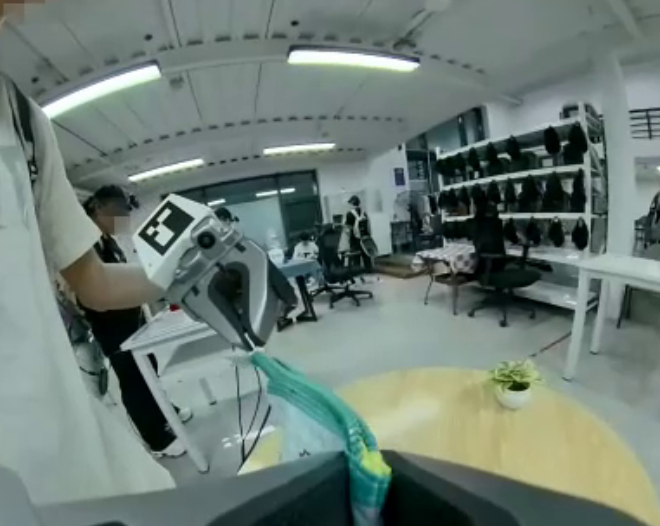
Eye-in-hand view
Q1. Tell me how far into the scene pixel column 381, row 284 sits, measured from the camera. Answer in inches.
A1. I'd say 172.6 inches.

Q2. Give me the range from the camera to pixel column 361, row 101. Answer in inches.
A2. It's roughly 150.4 inches from the lens.

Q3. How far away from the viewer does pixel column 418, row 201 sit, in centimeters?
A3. Looks like 606.9 centimeters.

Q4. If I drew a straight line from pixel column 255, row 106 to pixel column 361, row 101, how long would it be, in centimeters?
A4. Looks like 152.1 centimeters.

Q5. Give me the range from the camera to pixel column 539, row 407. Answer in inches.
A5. 12.1 inches from the camera.

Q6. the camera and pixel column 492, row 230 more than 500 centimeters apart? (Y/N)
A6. N

